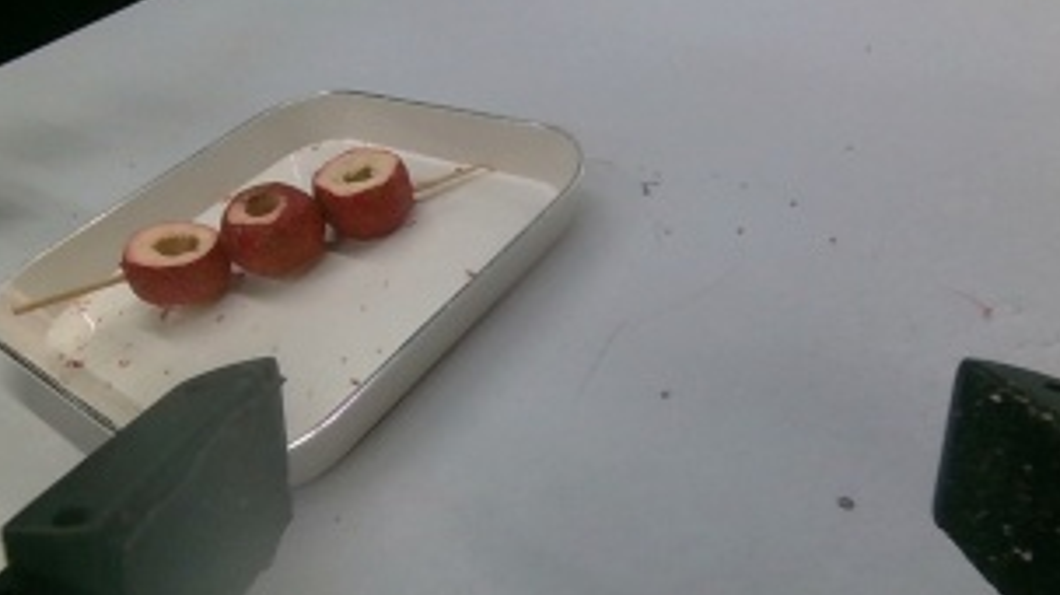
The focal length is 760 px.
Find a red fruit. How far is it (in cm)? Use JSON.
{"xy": [365, 187], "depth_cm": 23.0}
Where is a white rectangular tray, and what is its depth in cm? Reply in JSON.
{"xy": [358, 323], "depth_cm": 21.2}
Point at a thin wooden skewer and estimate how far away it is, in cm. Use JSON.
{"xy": [425, 190], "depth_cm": 25.7}
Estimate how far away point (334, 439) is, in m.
0.169
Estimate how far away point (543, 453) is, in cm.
17.1
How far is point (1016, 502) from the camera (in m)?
0.079
